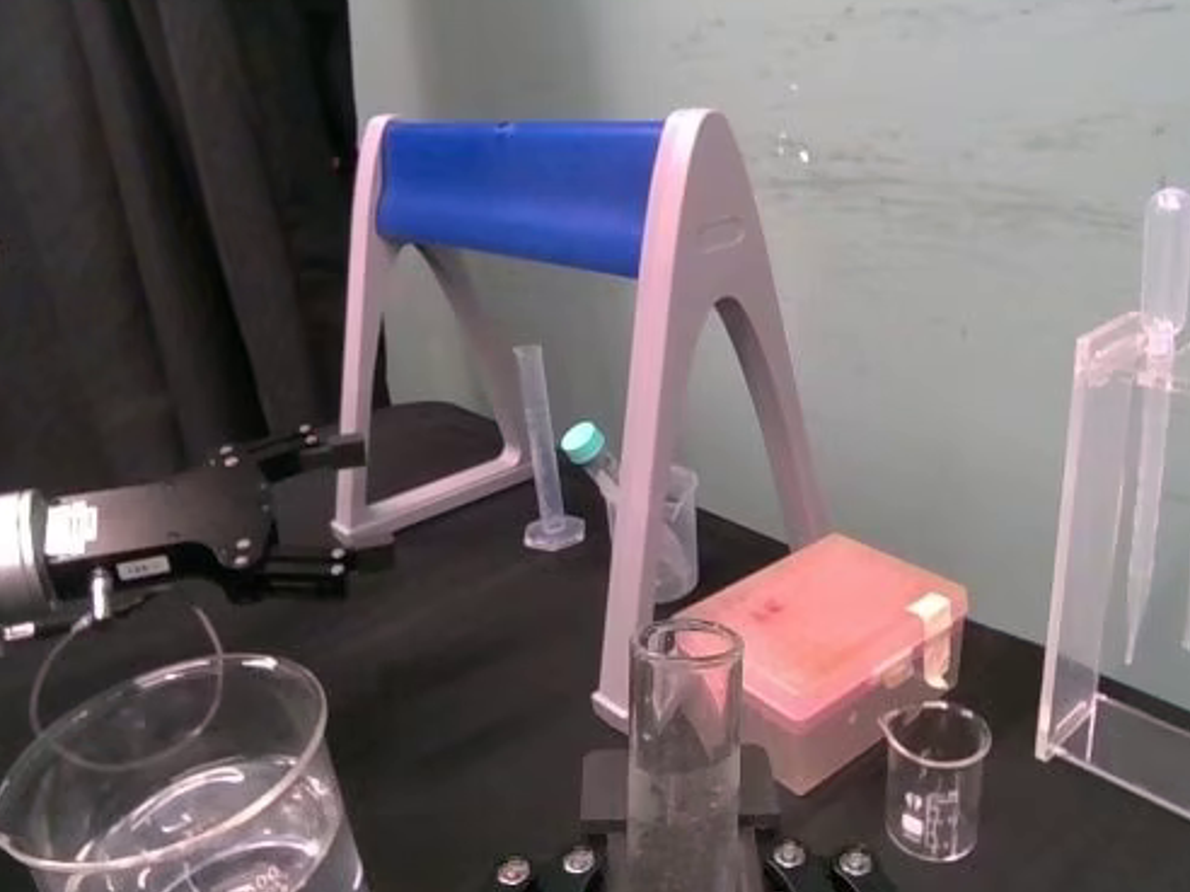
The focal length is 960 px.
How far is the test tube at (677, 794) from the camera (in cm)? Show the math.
Actual size ≈ 1.7 cm
Opposite edges: (630, 794), (738, 794)
Size in pixels = 738 - 630 = 108 px
Depth = focal length × actual size / size in pixels = 960 × 1.7 / 108 = 15.1 cm
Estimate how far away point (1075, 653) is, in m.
0.403
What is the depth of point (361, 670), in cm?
52.0
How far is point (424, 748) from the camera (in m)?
0.455
